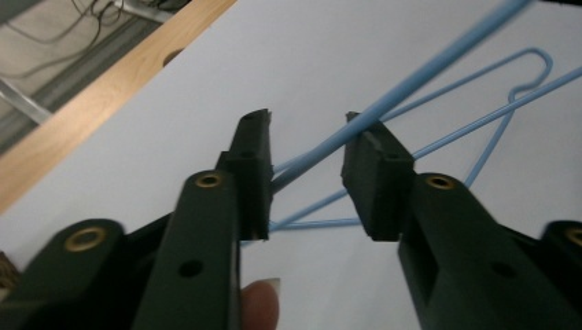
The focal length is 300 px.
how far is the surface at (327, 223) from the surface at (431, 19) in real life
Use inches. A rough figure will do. 11
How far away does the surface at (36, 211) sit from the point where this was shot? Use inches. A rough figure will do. 11
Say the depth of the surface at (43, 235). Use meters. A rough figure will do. 0.25
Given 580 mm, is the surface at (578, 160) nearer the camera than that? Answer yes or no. yes
